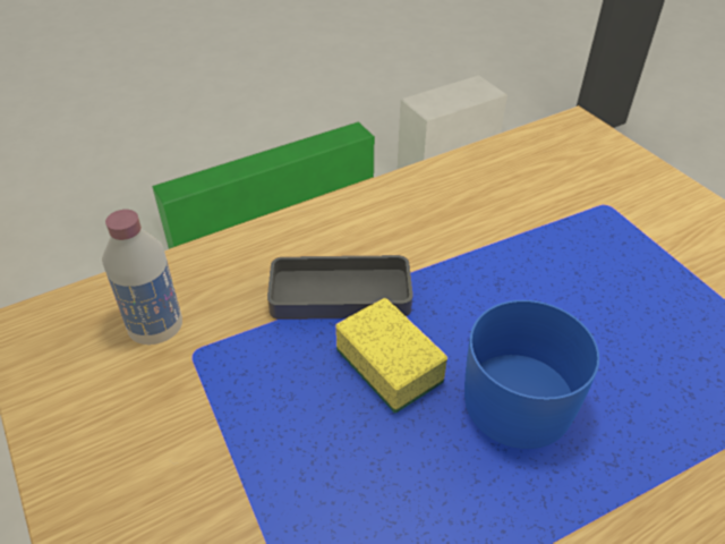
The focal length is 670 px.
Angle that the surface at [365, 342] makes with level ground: 1°
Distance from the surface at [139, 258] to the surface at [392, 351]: 25.8 centimetres
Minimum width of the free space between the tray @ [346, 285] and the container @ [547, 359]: 9.8 centimetres
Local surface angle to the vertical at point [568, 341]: 2°
